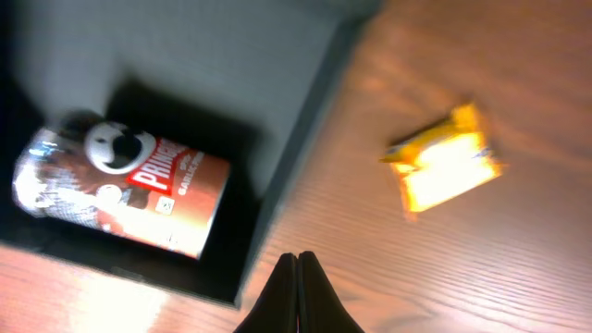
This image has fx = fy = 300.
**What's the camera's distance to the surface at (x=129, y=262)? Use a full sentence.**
The surface at (x=129, y=262) has a depth from the camera of 186 mm.

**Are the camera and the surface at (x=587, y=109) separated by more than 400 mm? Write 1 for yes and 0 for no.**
0

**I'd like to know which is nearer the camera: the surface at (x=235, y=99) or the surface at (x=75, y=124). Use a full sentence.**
Looking at the surface at (x=235, y=99) and the surface at (x=75, y=124), what sits nearer the lens is the surface at (x=75, y=124).

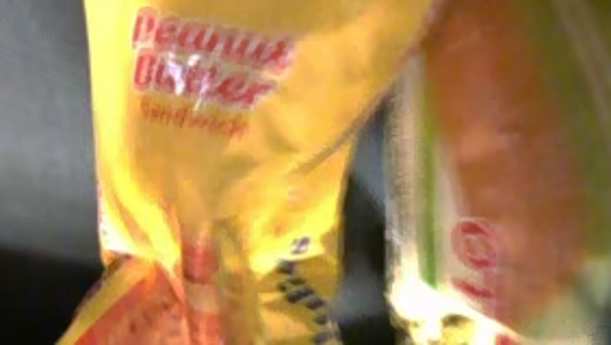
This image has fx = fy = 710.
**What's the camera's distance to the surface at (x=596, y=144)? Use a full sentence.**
The surface at (x=596, y=144) has a depth from the camera of 101 mm.

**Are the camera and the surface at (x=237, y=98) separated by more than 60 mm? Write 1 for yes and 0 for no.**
1

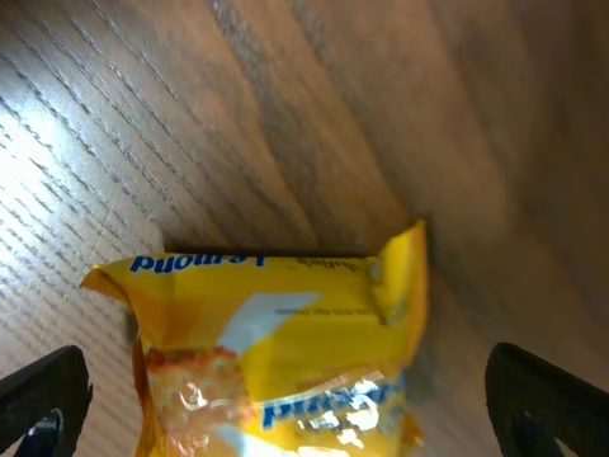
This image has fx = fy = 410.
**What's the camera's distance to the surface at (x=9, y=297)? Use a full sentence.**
The surface at (x=9, y=297) has a depth from the camera of 99 mm.

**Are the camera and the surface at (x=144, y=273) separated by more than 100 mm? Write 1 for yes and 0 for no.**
0

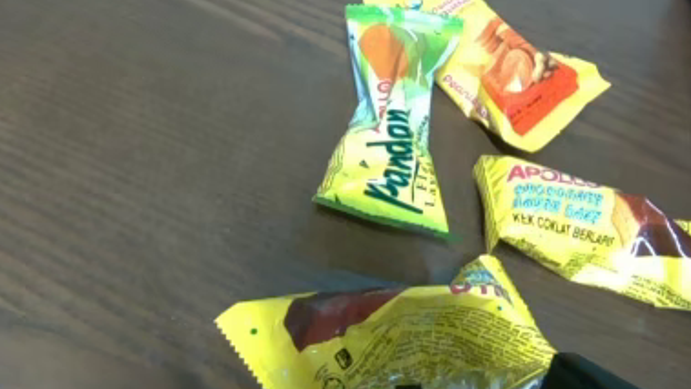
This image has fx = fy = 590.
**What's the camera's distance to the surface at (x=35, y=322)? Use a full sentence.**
The surface at (x=35, y=322) has a depth from the camera of 196 mm.

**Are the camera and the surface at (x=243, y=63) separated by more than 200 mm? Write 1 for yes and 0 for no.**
1

